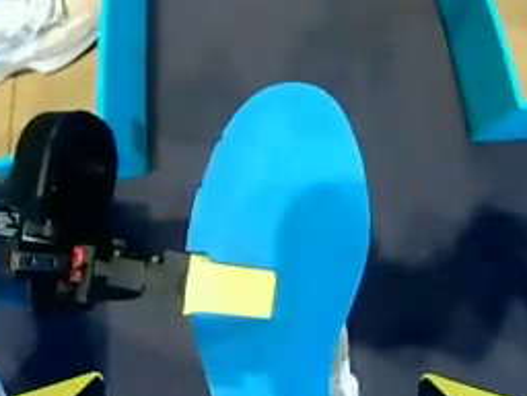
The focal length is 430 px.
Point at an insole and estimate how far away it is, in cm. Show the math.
Position in the image: (276, 234)
Edge pixels: (187, 296), (346, 319)
Size in pixels = sqrt((346 - 187)^2 + (319 - 296)^2) = 161 px
True size: about 7.3 cm
Depth = focal length * true size / size in pixels = 430 * 7.3 / 161 = 19.5 cm
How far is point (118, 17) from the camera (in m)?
0.431
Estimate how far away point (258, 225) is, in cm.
20.8
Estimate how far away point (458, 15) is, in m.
0.456
